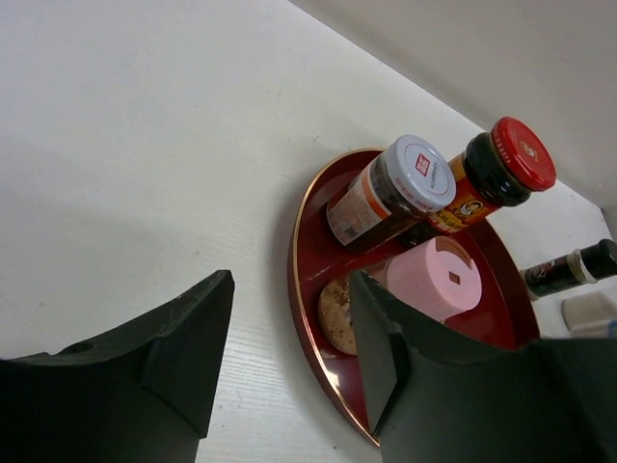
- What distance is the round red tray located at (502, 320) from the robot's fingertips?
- 0.350 metres
